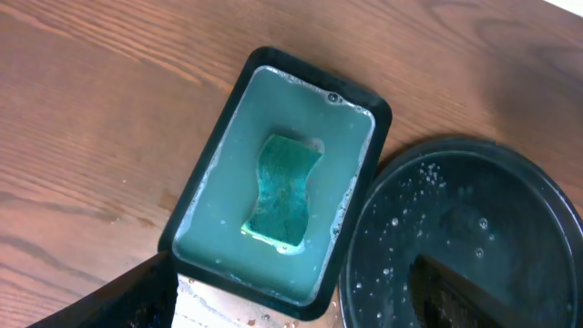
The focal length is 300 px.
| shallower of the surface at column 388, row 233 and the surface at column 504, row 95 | The surface at column 388, row 233 |
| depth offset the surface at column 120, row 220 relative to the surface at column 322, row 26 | -0.09 meters |
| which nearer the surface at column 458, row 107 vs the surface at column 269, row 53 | The surface at column 269, row 53 |
